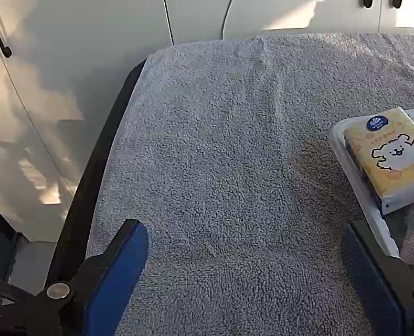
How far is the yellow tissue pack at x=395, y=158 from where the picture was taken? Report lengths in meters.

Roughly 0.185 m.

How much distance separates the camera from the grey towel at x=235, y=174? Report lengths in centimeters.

Roughly 26.9 cm.

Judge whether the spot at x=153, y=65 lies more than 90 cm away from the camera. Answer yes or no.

No.

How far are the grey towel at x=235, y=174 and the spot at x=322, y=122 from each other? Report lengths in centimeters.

Roughly 10.4 cm.

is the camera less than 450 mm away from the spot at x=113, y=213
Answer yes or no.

Yes.

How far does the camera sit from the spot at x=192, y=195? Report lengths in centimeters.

Roughly 26.0 cm.

